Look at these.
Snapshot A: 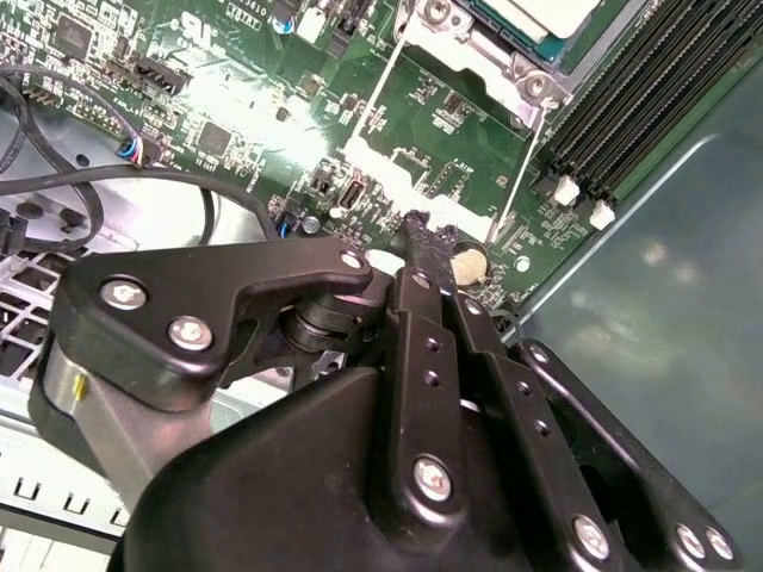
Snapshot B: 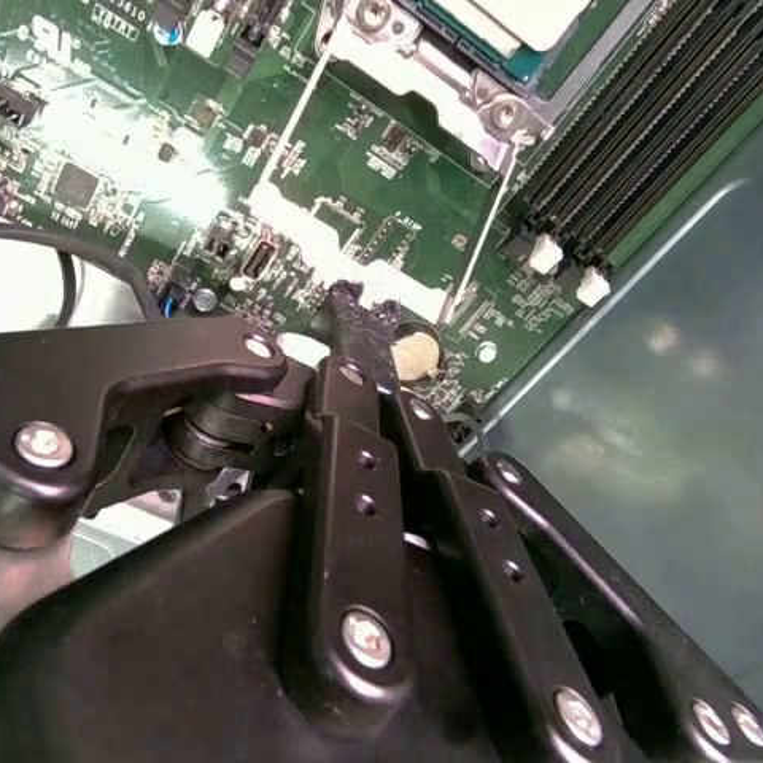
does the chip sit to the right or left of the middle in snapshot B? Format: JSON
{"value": "left"}

